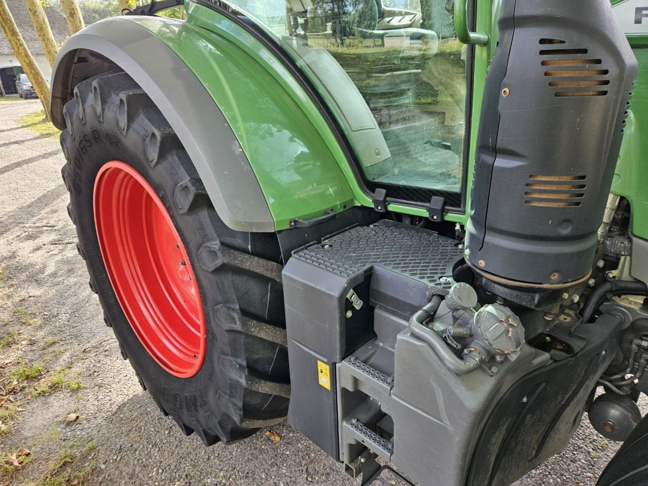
How far is the tractor rear fender at pixel (217, 140) from me, looking through this camera?

Approx. 209 cm.

